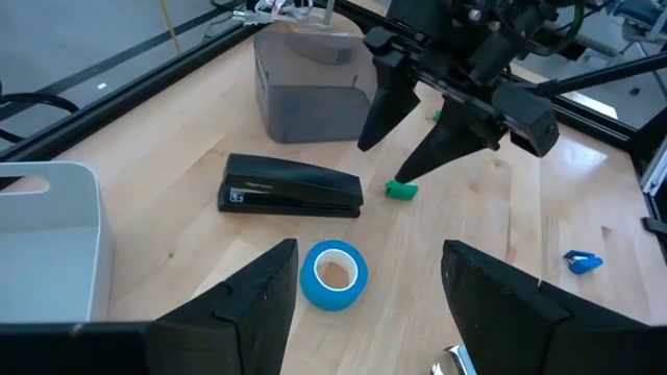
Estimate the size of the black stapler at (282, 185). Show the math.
True size ≈ 14.5 cm
Opposite edges: (222, 182), (361, 189)
Size in pixels = √((361 - 222)² + (189 - 182)²) = 139 px
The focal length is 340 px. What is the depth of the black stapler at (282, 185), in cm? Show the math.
Distance = focal length · true size / size in pixels = 340 · 14.5 / 139 = 35.5 cm
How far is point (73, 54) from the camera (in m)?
1.776
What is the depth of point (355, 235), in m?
0.375
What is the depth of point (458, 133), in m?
0.255
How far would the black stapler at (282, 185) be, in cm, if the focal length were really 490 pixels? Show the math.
Distance = focal length · true size / size in pixels = 490 · 14.5 / 139 = 51.1 cm
